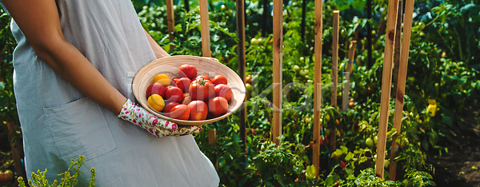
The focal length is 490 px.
**Not the pixel distance, the real one: how far is the pile of tomatoes at pixel (189, 95) from the wooden bowl at pixel (173, 73)? A rough figure will do.**
14 cm

**The wooden bowl at pixel (173, 73) — how long is it? A rough figure will do.**
37 cm

**Which of the two, the pile of tomatoes at pixel (189, 95) or the floral patterned glove at pixel (154, 121), is bigger when measured along its longest axis?**
the pile of tomatoes

**Which one's nearer, the floral patterned glove at pixel (154, 121) or the wooden bowl at pixel (173, 73)?**
the floral patterned glove

